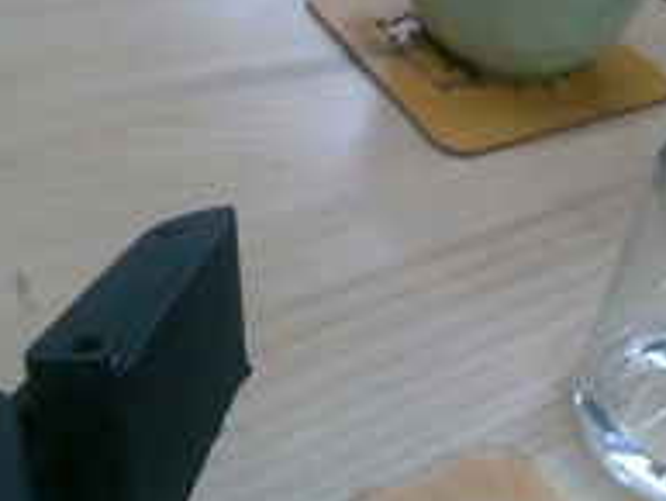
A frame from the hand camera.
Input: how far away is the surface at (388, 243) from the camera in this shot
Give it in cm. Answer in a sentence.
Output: Along the camera's viewing axis, the surface at (388, 243) is 26.1 cm out.
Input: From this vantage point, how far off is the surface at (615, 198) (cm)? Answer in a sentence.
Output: The camera sees the surface at (615, 198) at a depth of 28.7 cm.
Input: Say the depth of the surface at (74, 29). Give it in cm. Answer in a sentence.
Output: The surface at (74, 29) sits 33.6 cm from the camera.
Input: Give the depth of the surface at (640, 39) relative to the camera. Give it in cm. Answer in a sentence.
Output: The surface at (640, 39) sits 38.1 cm from the camera.
